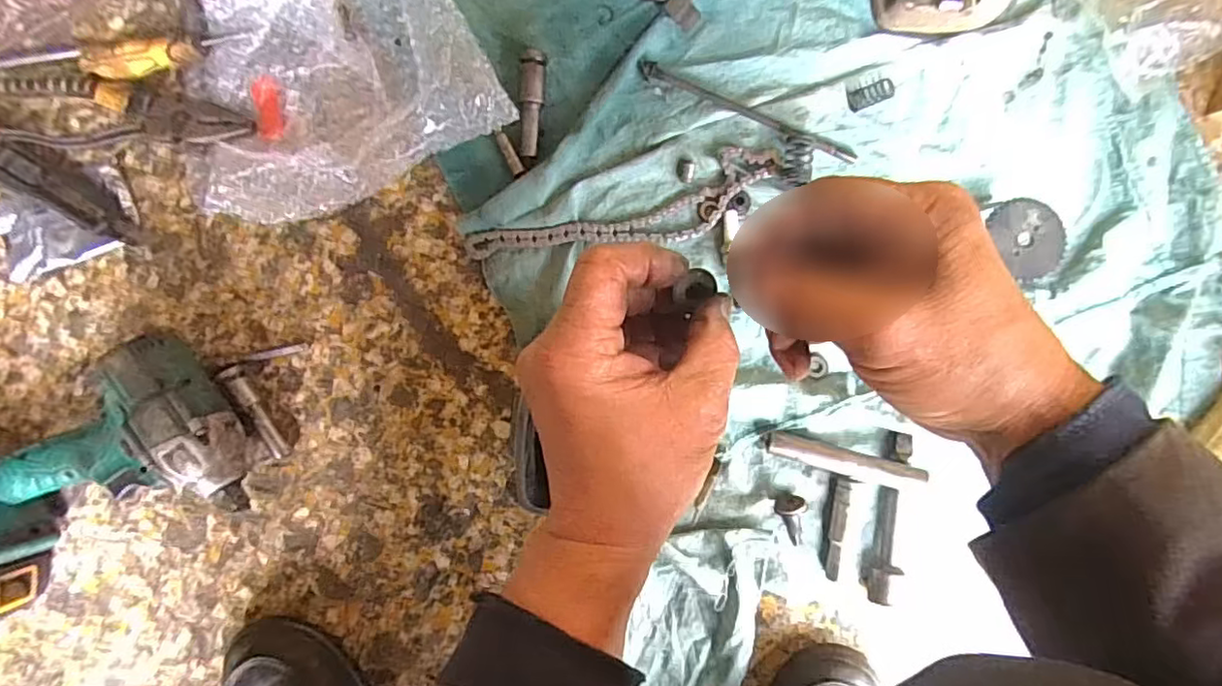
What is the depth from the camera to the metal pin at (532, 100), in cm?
47.6
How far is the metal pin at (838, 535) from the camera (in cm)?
46.8
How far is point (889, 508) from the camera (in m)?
0.450
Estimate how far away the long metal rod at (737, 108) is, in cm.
47.7
